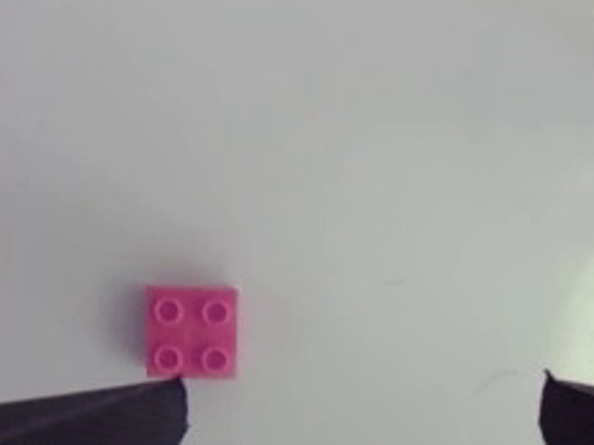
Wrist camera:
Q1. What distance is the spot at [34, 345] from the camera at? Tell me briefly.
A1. About 0.201 m.

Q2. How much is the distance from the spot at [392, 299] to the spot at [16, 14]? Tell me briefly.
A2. About 0.190 m.

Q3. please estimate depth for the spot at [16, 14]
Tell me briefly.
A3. Roughly 0.206 m from the viewpoint.

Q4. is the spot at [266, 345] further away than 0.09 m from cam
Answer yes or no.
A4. yes

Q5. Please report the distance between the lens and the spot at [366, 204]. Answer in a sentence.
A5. It's 0.225 m away.

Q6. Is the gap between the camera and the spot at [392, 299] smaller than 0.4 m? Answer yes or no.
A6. yes

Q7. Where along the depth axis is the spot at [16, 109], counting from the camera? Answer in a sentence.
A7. It's about 0.205 m away.

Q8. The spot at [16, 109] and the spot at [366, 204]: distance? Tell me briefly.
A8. Best guess: 0.142 m.

